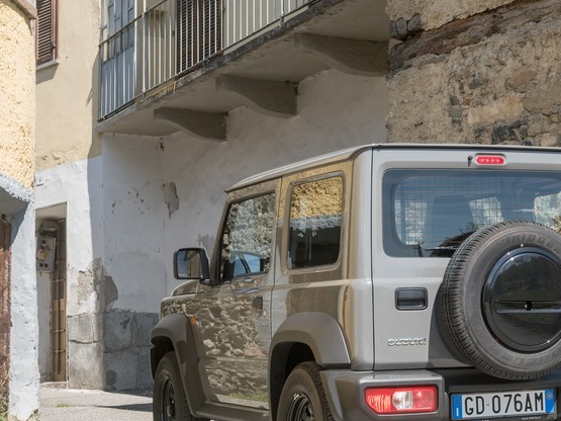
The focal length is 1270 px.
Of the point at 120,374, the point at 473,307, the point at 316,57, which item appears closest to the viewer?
the point at 473,307

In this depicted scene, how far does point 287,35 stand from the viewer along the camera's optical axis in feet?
42.2

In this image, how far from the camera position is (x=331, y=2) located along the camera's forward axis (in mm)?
11975

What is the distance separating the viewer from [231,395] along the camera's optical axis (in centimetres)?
743

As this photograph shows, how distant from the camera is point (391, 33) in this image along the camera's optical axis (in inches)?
417

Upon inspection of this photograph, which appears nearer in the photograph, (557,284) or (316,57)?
(557,284)

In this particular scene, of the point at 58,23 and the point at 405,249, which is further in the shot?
the point at 58,23

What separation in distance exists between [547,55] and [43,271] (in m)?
11.2

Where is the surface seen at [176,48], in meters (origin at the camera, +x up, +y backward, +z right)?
(1.99, -15.72, -1.27)

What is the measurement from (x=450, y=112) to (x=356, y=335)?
432 centimetres

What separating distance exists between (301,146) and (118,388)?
4.46m

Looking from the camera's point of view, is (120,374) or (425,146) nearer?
(425,146)

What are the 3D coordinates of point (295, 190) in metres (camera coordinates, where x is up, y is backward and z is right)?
(0.11, -6.92, 0.08)

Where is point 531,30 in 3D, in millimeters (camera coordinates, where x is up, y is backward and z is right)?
(1324, -9266, 1846)

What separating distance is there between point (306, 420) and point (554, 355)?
1.29 m

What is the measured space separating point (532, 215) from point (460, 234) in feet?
1.39

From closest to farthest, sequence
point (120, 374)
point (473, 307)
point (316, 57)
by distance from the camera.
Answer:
point (473, 307)
point (316, 57)
point (120, 374)

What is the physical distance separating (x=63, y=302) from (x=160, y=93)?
4541 mm

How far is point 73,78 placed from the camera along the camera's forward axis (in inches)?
695

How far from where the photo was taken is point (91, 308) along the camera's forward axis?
56.1ft

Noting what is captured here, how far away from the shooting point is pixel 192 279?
816 centimetres

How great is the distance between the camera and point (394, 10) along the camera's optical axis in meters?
10.6

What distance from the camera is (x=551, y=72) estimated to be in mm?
9080
